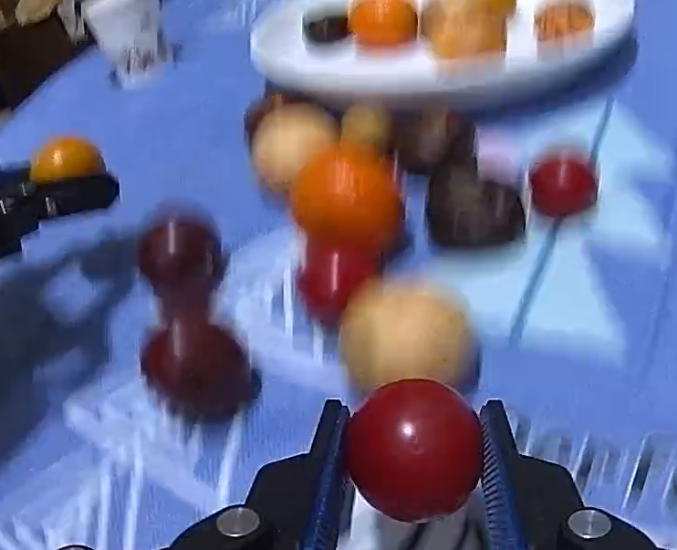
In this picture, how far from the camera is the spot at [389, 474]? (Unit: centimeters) Maybe 10.8 cm.
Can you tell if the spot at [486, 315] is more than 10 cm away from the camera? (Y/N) Y
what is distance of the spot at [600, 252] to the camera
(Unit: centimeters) The camera is 20.2 cm from the spot at [600, 252].
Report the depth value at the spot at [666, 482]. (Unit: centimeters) Maybe 13.3 cm.
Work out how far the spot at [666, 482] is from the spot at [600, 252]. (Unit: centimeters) Best guess: 9.8 cm.
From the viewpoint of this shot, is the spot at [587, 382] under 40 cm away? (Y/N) Y
